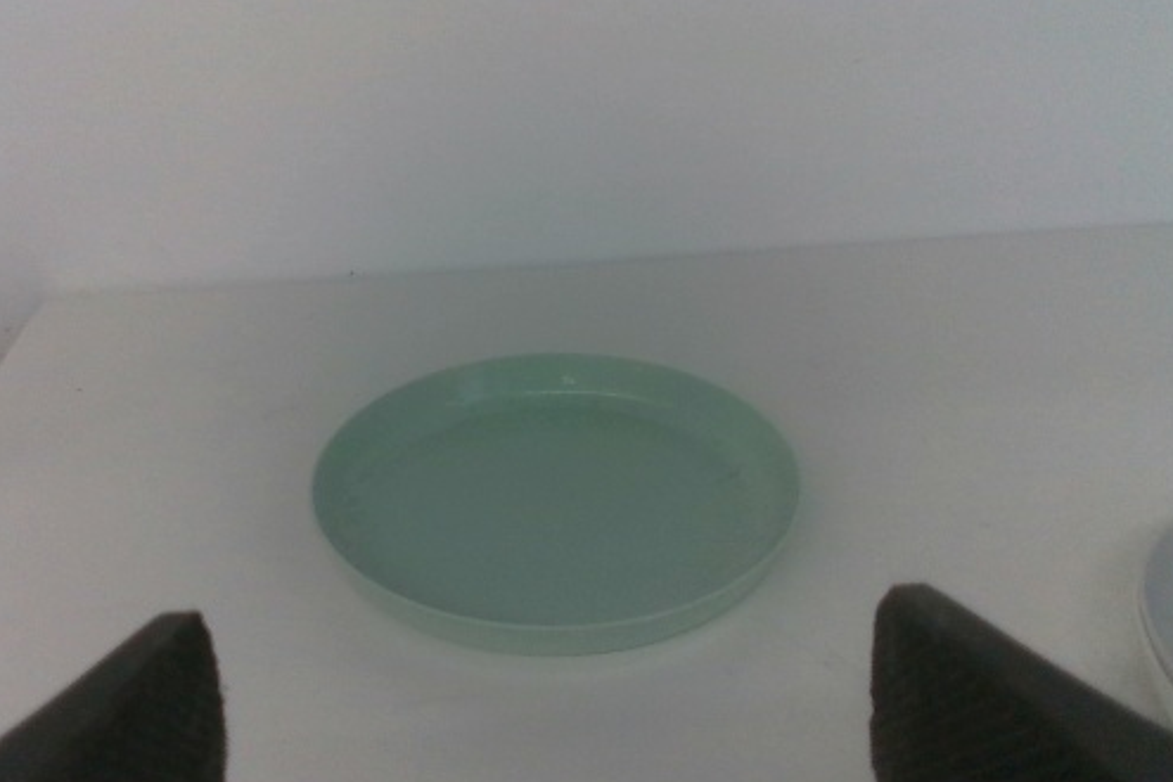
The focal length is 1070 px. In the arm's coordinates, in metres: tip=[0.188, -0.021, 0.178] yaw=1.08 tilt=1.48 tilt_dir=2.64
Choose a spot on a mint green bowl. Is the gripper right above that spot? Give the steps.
Mint green bowl: at (558, 501)
Spot straight below the gripper: below the image
Gap right in the image ≈ 0.012 m
Gap up in the image ≈ 0.264 m
Image right, in the arm's axes = (cos(yaw), sin(yaw)) = (cos(1.08), sin(1.08)) = (0.471, 0.882)
Image up, in the arm's axes = (-sin(yaw), cos(yaw)) = (-0.882, 0.471)
Move = gap right × image right + gap up × image up = 0.012 × (0.471, 0.882) + 0.264 × (-0.882, 0.471) = (-0.227, 0.135) m
Target = tip + move = (0.188, -0.021) + (-0.227, 0.135) = (-0.039, 0.114) m
Distance to move = √((-0.227)² + 0.135²) = 0.264 m
Lined up (within 0.02 m)? 0.264 ≥ 0.02, so no
